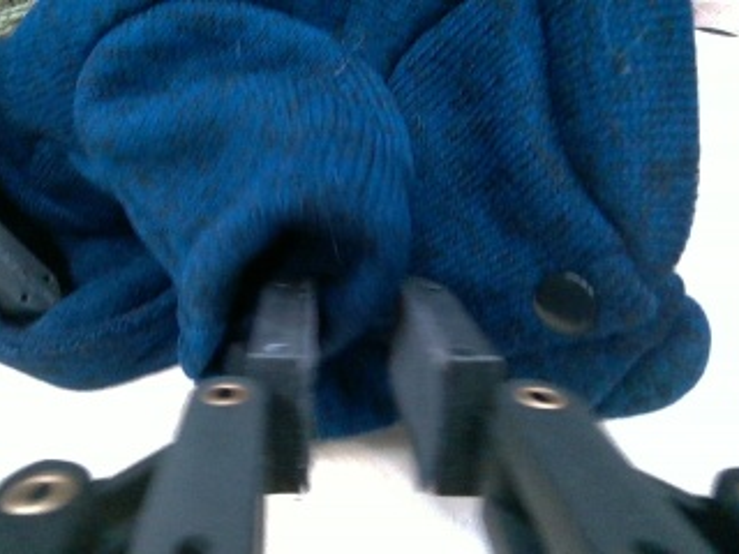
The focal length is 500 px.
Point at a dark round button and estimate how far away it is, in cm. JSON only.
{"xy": [566, 303], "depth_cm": 10.1}
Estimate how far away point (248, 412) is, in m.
0.065
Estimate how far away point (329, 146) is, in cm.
8.6
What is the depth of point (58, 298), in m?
0.192
